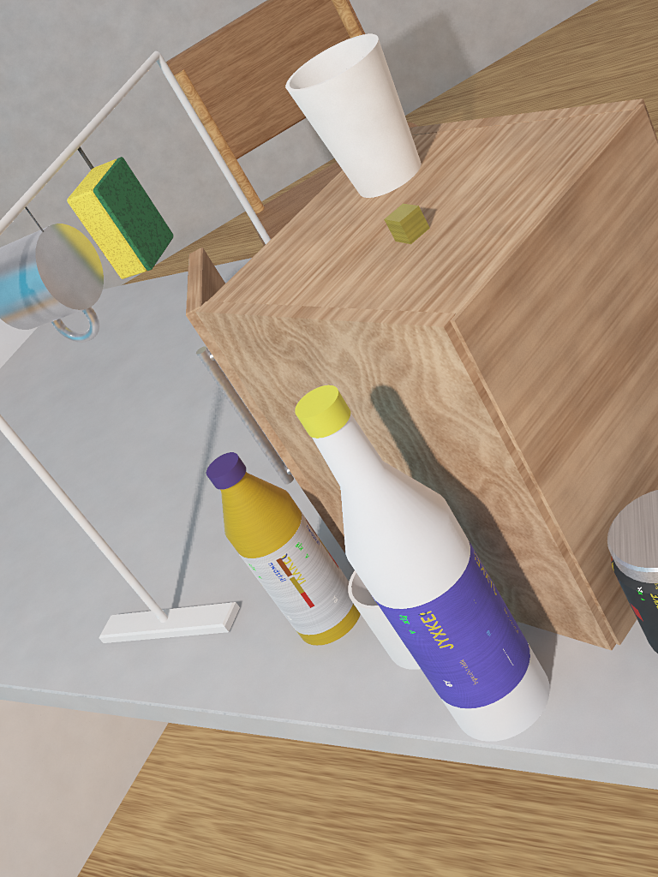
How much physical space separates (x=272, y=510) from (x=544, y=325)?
294 mm

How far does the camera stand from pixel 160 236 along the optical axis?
112.8 centimetres

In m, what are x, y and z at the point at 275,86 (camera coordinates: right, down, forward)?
(-0.119, -0.784, 2.490)

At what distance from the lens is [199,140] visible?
3866mm

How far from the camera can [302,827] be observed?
178.6 centimetres

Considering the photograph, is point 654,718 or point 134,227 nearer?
point 654,718

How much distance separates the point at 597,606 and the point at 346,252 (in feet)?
1.029

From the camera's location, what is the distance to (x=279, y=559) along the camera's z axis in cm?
92.1

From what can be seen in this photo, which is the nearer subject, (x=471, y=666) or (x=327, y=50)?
(x=471, y=666)

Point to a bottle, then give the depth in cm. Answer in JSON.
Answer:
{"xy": [428, 581], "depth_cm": 72.3}

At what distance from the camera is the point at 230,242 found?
151.83 inches

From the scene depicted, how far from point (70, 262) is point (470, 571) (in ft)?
1.747

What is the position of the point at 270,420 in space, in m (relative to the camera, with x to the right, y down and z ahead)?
(-0.048, -0.015, 0.914)

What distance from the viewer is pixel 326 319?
74.6 cm

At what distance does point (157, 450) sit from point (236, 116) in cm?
132.9

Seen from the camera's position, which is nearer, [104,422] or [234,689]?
[234,689]

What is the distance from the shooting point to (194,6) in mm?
3657

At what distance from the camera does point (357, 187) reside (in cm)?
86.8

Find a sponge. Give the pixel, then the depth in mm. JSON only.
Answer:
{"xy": [121, 217], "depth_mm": 1080}
